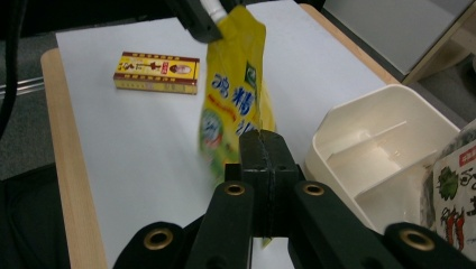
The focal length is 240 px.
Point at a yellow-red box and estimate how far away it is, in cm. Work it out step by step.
Pixel: (147, 72)
Edge pixels: (116, 69), (198, 76)
Size in pixels = √((198 − 116)² + (76 − 69)²) = 82 px
Actual size ≈ 12.0 cm
Depth = focal length × actual size / size in pixels = 240 × 12.0 / 82 = 35.1 cm
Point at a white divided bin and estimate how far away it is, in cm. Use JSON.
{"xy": [382, 136], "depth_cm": 30.7}
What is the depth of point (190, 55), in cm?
42.7
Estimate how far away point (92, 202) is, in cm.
27.6
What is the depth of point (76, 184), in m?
0.289
